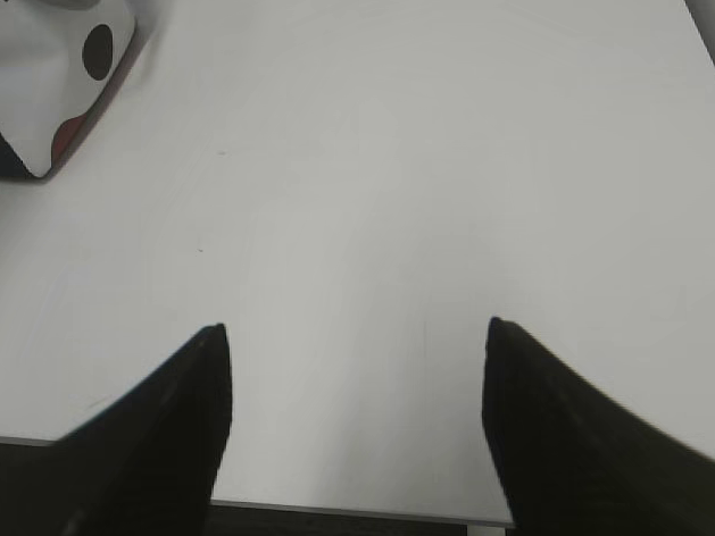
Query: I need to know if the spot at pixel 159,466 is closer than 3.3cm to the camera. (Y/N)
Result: N.
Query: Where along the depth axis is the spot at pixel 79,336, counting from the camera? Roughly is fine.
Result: 37cm.
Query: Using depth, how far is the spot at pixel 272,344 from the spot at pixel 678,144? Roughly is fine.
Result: 36cm.
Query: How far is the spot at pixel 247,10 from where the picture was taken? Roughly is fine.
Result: 57cm.
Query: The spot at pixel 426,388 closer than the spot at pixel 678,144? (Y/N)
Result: Y.
